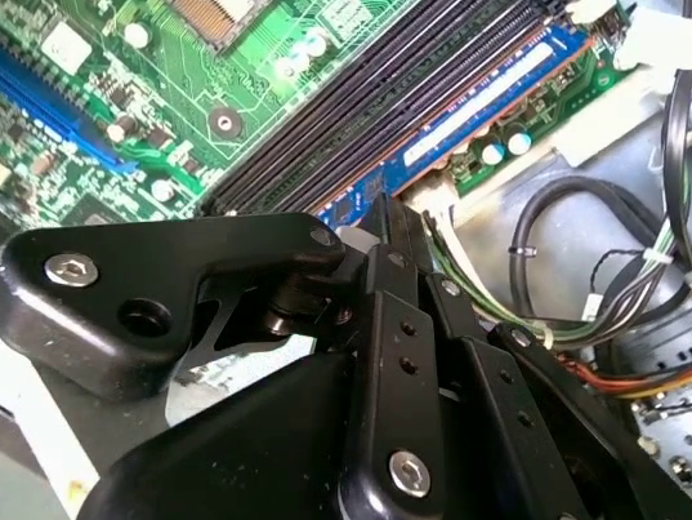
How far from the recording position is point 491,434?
0.261 feet

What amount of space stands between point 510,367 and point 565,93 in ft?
0.385

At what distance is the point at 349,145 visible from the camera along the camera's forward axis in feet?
0.591

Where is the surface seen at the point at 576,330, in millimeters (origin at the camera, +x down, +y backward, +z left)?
(24, -172, -79)

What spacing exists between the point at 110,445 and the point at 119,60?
0.146 meters

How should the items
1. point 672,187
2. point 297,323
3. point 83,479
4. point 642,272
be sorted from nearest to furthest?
point 83,479 < point 297,323 < point 672,187 < point 642,272

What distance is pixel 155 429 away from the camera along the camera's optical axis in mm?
70

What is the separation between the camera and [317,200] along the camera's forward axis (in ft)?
0.633

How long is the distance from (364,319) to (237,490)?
4.1 cm

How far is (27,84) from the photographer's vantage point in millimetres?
171

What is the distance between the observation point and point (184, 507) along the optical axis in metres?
0.055

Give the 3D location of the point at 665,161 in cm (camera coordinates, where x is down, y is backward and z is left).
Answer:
(-3.0, -14.9, -9.8)

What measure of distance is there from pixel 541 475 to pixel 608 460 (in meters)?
0.026

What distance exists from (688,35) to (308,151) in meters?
0.120

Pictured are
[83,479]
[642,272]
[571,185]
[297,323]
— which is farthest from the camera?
[571,185]

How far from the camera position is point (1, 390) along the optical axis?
72 millimetres

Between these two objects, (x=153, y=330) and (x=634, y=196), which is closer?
(x=153, y=330)

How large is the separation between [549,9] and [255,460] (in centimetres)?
14.5

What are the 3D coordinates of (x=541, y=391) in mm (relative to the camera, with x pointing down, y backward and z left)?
(27, -105, -41)

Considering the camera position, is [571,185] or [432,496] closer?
[432,496]

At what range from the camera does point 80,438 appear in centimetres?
6.4

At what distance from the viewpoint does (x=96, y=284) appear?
7.1 cm

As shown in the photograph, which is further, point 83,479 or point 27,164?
point 27,164
